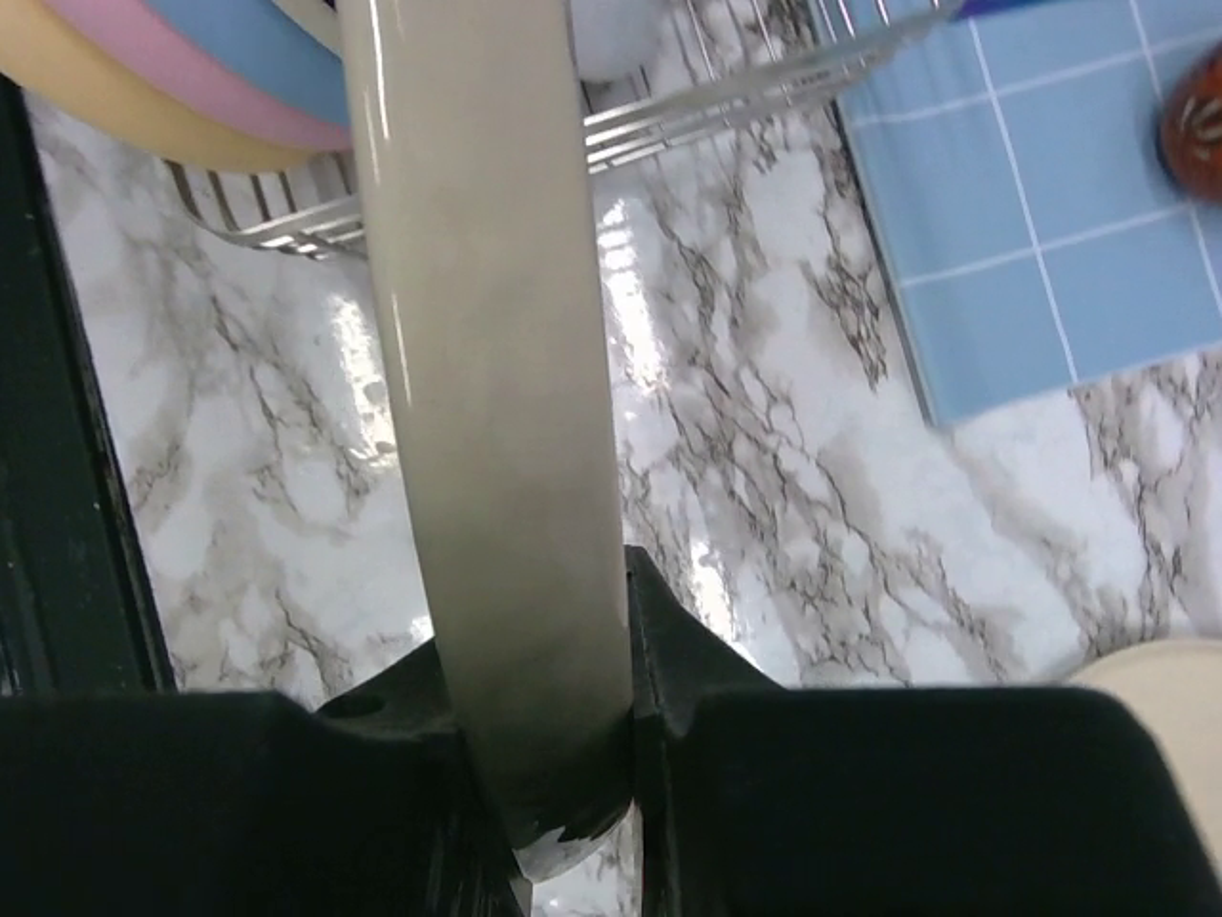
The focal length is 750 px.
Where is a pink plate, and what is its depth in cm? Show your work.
Location: (121, 37)
Edge pixels: (180, 100), (208, 56)
Apparent size = √((208 - 180)² + (100 - 56)²) = 52 px
Actual size ≈ 1.7 cm
Depth = focal length × actual size / apparent size = 750 × 1.7 / 52 = 24.5 cm
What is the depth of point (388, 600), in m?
0.374
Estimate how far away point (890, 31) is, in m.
0.271
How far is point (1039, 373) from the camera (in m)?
0.378
